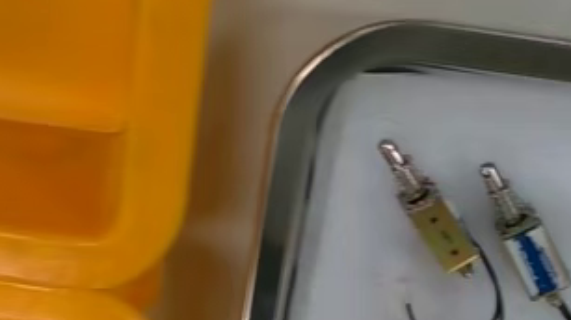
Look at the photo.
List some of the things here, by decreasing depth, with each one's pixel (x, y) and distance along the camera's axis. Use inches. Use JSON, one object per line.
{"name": "small metal solenoid", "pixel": [521, 231], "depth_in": 10.0}
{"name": "small metal solenoid", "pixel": [434, 220], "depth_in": 9.6}

